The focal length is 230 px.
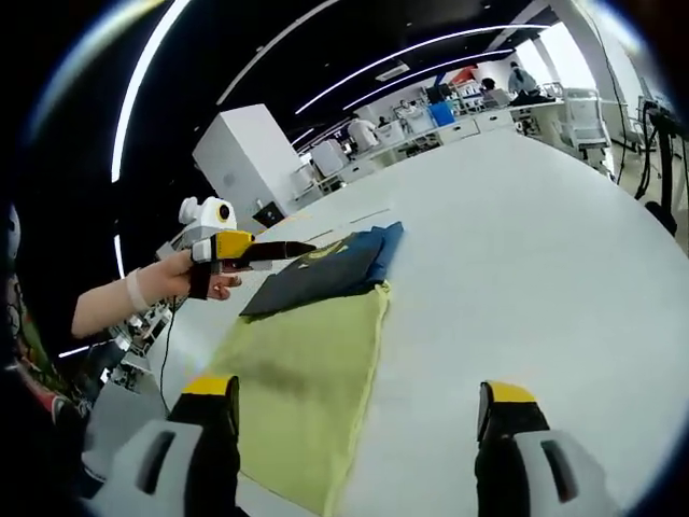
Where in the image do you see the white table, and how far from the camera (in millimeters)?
(538,248), 178 millimeters

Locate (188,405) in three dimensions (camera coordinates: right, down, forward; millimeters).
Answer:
(-70, 54, 64)

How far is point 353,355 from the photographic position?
8.22 inches

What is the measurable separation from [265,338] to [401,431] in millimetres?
257

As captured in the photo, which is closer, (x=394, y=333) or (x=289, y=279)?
(x=394, y=333)

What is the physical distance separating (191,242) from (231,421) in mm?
260

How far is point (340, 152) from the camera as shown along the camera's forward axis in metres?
2.340

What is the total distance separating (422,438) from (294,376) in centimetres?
15.4

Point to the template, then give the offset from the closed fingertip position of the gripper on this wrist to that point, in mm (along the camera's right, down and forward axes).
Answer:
[301, 377], offset (-69, 51, 90)

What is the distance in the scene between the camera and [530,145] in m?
0.398

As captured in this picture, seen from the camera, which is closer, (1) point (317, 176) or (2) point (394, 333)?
(2) point (394, 333)

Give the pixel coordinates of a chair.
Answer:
(587, 108)

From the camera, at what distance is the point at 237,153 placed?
237.3cm

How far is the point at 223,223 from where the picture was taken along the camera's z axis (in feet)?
0.885

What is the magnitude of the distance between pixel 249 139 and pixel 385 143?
1.834m

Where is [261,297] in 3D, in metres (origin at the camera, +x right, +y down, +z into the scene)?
(-0.201, 0.046, 0.448)

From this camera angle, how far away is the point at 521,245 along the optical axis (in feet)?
0.645

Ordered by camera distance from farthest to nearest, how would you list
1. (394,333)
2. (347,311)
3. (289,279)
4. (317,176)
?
1. (317,176)
2. (289,279)
3. (347,311)
4. (394,333)

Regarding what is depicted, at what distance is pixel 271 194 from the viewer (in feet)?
8.778

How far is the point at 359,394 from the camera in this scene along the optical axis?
0.170 metres

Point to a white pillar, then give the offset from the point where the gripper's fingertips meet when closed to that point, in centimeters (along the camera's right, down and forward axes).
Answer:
(253, 156), offset (-135.4, -161.2, 232.7)

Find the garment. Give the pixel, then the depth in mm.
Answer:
[323, 275], 375 mm
